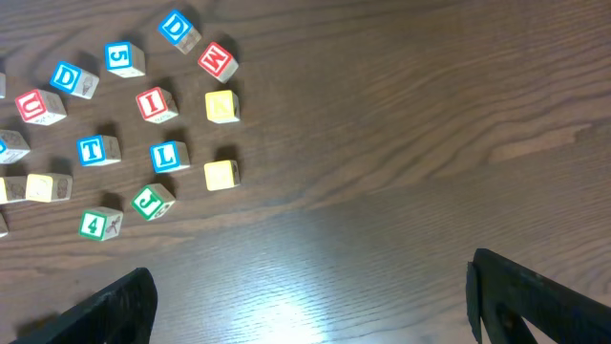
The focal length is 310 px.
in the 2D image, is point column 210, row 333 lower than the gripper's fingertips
yes
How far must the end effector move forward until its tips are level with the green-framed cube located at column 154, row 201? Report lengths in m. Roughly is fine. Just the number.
0.23
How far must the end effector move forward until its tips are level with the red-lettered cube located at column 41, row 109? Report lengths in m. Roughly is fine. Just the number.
0.28
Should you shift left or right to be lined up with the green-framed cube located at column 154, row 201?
left
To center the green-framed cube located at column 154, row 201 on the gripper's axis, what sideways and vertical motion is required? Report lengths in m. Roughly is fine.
left by 0.17, then down by 0.11
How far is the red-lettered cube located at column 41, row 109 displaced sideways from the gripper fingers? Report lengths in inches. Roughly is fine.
left by 12
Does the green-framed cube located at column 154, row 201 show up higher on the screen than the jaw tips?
yes
